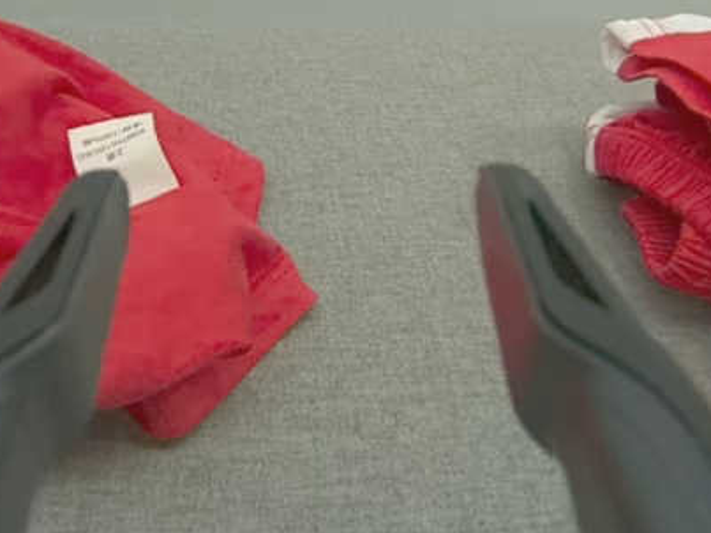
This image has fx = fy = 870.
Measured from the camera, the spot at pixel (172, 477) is 21.9 cm away.
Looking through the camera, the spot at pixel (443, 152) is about 34.0 cm away.
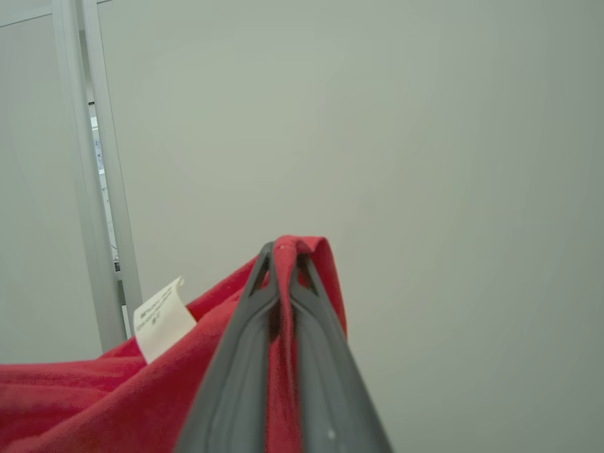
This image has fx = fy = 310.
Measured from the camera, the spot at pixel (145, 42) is 50.7 cm away.
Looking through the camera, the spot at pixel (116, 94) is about 50.1 cm away.
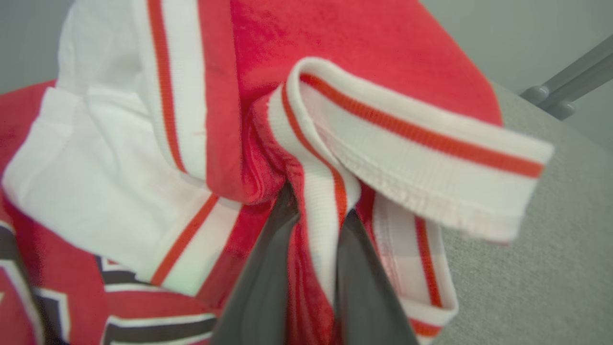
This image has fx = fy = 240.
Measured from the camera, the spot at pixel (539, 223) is 16.4 cm away.
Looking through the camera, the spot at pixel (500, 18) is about 38.6 cm away.
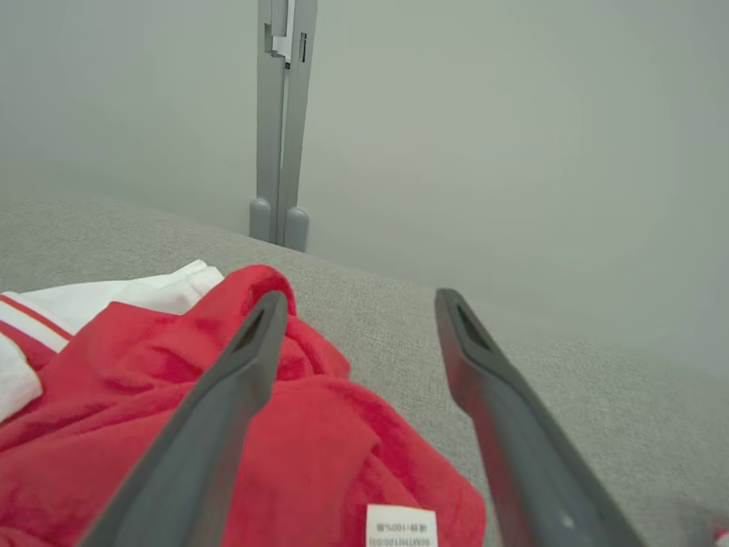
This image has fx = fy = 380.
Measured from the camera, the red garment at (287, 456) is 13.5 cm away.
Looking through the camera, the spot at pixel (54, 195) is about 33.7 cm away.
